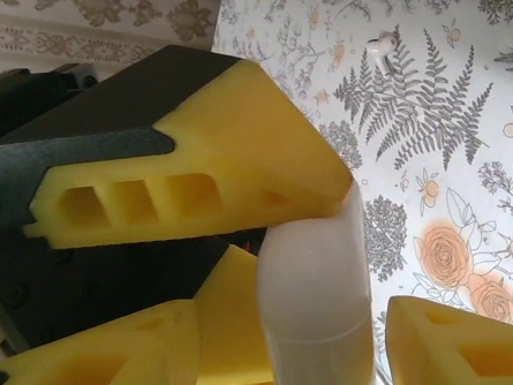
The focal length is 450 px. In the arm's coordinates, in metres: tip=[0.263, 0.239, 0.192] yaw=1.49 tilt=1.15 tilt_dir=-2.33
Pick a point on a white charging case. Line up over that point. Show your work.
White charging case: at (314, 309)
Spot straight below the gripper: (293, 318)
Gap right in the picture ≈ 0.012 m
Gap up in the picture ≈ 0.004 m
Picture right, in the arm's axes = (cos(yaw), sin(yaw)) = (cos(1.49), sin(1.49)) = (0.081, 0.997)
Picture up, in the arm's axes = (-sin(yaw), cos(yaw)) = (-0.997, 0.081)
Move = gap right · picture right + gap up · picture up = 0.012 · (0.081, 0.997) + 0.004 · (-0.997, 0.081) = (-0.003, 0.012) m
Goal = tip + move = (0.263, 0.239) + (-0.003, 0.012) = (0.260, 0.251) m
Distance to move = √((-0.003)² + 0.012²) = 0.012 m
Lined up before the move (within 0.02 m)? 0.012 < 0.02, so yes
